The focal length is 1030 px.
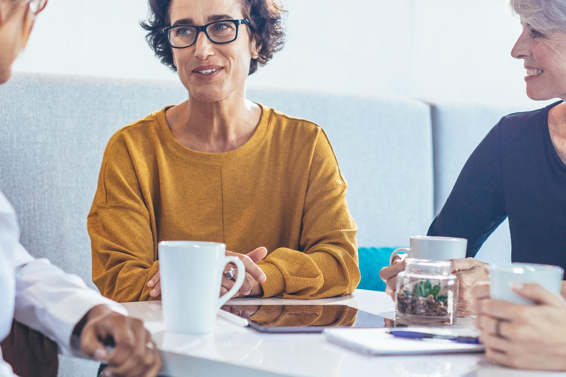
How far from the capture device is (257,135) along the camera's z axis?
2.01 m

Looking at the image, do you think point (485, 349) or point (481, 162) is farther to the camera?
point (481, 162)

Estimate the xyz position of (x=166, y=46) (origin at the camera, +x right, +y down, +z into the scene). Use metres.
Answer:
(-0.25, -0.30, 2.18)

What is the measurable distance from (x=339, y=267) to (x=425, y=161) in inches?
44.2

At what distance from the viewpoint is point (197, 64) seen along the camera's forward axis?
1980mm

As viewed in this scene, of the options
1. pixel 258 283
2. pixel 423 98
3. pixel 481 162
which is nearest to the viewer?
pixel 258 283

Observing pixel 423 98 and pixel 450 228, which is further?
pixel 423 98

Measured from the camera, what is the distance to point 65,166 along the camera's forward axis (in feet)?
7.20

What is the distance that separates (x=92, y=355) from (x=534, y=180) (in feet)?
3.37

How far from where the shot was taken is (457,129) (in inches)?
118

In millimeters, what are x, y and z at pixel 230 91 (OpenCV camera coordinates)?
(-102, -189, 2006)

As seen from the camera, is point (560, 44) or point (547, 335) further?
point (560, 44)

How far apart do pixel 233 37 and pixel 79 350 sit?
0.89m

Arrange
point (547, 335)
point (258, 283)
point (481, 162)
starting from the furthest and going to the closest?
1. point (481, 162)
2. point (258, 283)
3. point (547, 335)

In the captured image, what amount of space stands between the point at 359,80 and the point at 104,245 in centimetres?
142

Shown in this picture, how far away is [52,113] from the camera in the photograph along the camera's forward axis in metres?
2.16

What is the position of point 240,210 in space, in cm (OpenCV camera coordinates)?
(-8, 4, 196)

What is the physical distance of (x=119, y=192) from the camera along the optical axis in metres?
1.84

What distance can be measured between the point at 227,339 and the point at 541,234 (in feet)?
2.82

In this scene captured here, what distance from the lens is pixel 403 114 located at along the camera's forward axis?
2854mm

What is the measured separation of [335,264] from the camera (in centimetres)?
185

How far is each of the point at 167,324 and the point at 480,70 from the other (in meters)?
2.23

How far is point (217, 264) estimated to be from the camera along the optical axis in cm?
132
